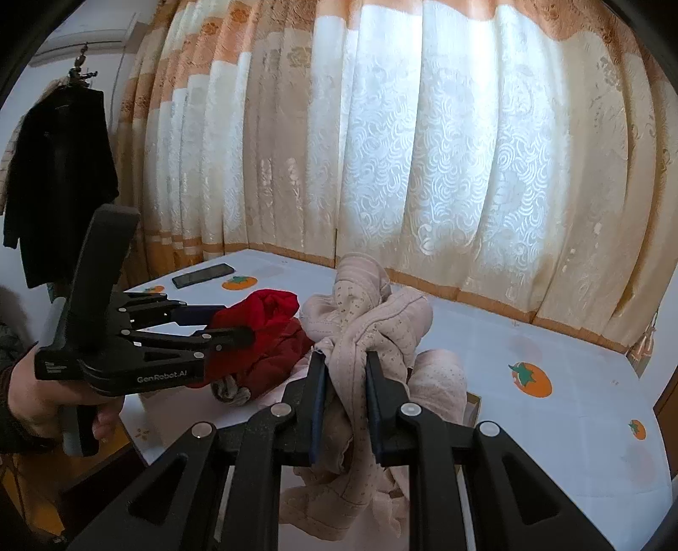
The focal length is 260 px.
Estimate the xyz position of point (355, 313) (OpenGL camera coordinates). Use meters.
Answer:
(0.006, -0.010, -0.126)

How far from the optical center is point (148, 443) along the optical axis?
17.9cm

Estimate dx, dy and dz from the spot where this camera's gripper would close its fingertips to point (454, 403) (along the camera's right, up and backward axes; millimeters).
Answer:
(94, -58, -64)

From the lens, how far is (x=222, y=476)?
57 millimetres

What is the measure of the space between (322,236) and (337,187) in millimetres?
136

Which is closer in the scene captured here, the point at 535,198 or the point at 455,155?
the point at 535,198

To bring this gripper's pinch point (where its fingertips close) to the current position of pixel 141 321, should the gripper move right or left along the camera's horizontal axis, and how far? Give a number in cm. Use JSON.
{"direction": "left", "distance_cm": 16.8}

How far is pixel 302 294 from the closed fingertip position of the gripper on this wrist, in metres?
0.414

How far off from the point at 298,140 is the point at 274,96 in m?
0.160

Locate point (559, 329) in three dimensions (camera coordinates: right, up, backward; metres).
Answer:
(0.477, -0.083, -0.420)

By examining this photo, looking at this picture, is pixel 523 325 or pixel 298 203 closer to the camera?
pixel 523 325

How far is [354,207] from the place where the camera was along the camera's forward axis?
0.572m

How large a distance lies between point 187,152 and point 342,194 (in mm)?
647

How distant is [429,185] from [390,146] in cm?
11.8

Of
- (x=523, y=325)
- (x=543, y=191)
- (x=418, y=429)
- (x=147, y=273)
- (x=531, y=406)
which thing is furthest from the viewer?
(x=147, y=273)

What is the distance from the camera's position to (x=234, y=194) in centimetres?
73.9

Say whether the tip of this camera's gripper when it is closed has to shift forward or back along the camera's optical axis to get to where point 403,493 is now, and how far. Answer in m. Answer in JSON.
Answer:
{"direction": "forward", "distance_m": 0.024}

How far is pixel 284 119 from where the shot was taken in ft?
1.824

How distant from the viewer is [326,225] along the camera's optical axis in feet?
2.080

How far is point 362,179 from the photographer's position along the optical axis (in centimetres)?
53.1

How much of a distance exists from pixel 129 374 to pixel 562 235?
0.620 m

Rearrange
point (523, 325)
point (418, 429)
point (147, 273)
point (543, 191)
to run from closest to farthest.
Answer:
point (418, 429) → point (543, 191) → point (523, 325) → point (147, 273)

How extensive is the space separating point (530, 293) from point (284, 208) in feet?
2.106

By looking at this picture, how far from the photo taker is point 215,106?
2.002 ft

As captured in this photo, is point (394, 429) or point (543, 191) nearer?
point (394, 429)

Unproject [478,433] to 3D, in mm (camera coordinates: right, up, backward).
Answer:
(40, -42, -61)

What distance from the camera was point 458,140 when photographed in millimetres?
403
